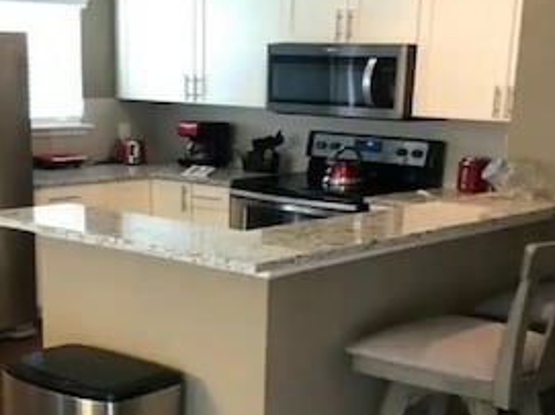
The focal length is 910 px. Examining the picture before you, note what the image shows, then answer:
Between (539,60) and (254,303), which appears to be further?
(539,60)

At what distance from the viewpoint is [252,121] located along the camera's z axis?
5614mm

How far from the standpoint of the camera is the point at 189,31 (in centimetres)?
536

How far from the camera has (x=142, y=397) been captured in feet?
8.23

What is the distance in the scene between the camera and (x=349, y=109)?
4.64 metres

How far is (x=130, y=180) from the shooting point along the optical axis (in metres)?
5.30

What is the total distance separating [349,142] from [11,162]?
6.01 ft

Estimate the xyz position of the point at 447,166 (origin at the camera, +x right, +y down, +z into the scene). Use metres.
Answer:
(0.90, -0.22, 4.83)

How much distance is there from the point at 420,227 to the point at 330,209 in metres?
1.70

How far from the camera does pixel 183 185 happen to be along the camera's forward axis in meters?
5.26

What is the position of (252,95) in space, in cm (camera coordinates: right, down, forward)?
(-14, -64, 516)

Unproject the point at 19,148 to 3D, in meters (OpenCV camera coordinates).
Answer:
(-1.33, -0.30, 4.69)

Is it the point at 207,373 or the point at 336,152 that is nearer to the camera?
the point at 207,373

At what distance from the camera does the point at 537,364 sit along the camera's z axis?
2.41 m

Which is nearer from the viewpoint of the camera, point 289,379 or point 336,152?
point 289,379

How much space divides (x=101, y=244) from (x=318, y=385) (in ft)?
2.48

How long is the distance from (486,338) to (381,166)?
7.84ft

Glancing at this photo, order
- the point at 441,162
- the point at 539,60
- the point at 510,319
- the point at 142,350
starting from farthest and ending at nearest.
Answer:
the point at 441,162 → the point at 539,60 → the point at 142,350 → the point at 510,319

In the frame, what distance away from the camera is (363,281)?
2.76 m

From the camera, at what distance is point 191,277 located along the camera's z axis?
2.60 meters

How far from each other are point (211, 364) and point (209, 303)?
0.60 feet

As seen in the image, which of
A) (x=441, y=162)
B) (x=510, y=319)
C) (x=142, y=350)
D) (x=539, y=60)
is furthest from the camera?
(x=441, y=162)

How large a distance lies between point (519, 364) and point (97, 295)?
1.31m
